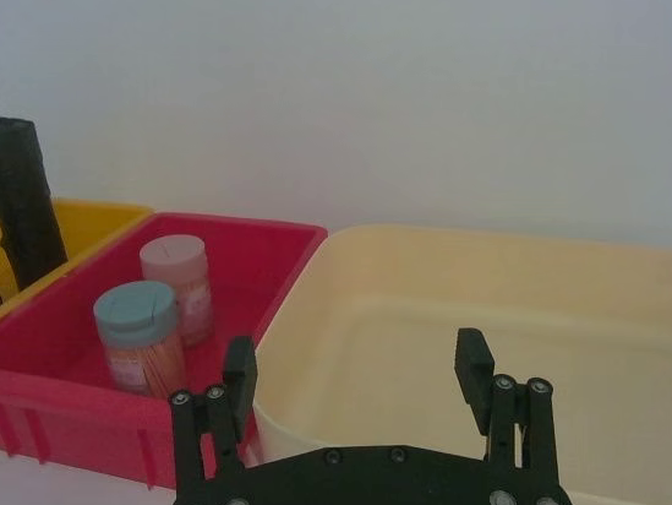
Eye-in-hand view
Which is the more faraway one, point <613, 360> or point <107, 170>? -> point <107, 170>
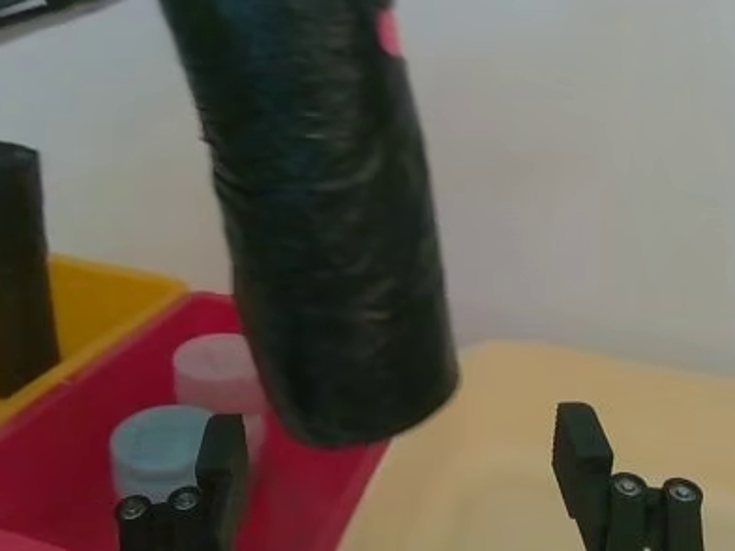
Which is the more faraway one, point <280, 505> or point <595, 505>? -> point <280, 505>
